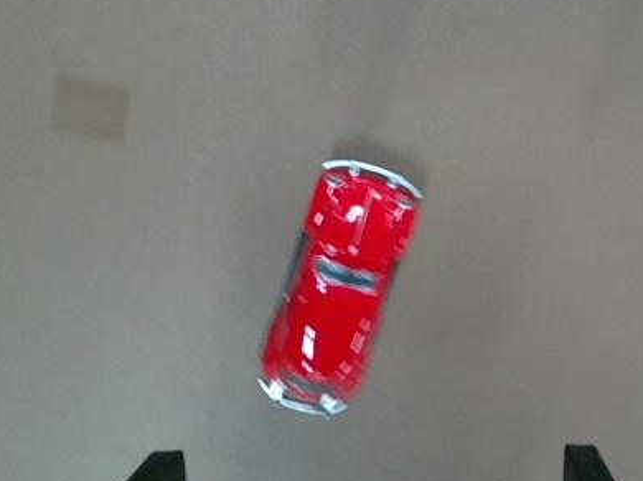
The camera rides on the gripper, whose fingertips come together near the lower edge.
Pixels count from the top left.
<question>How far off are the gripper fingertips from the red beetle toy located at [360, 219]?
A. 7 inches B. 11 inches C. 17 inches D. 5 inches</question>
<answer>D</answer>
